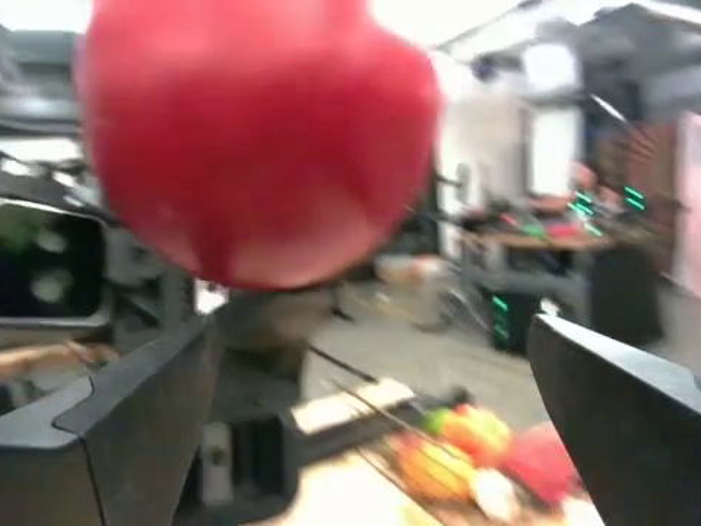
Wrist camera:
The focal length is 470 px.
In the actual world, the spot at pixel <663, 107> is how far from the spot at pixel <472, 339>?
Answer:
About 248 cm.
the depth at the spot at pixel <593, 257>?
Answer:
About 297 cm.
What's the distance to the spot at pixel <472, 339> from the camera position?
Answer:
About 386 cm.
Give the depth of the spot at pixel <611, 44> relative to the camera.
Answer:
About 413 cm.
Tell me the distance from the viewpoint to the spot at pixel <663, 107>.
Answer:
About 393 cm.
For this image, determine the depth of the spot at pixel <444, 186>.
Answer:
About 492 cm.
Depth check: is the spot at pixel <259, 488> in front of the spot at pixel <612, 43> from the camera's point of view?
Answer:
Yes.
